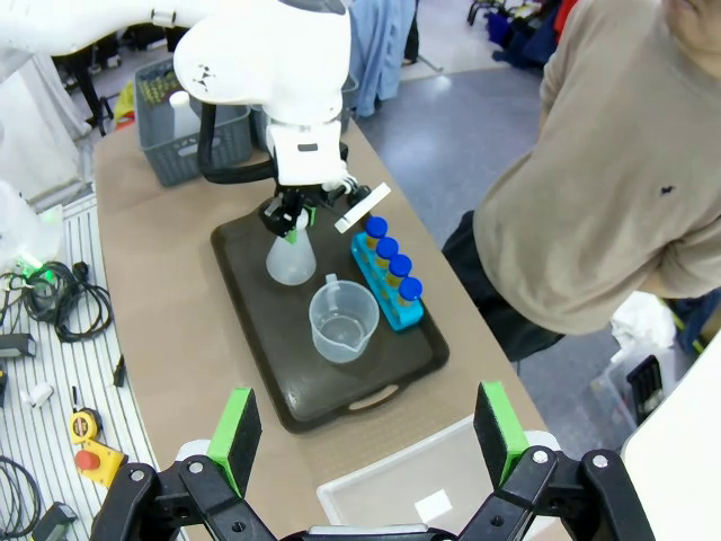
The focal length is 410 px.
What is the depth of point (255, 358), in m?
0.601
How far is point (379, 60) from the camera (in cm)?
171.2
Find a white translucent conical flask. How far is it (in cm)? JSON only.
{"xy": [288, 262], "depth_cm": 63.4}
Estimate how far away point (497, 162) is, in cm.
213.8
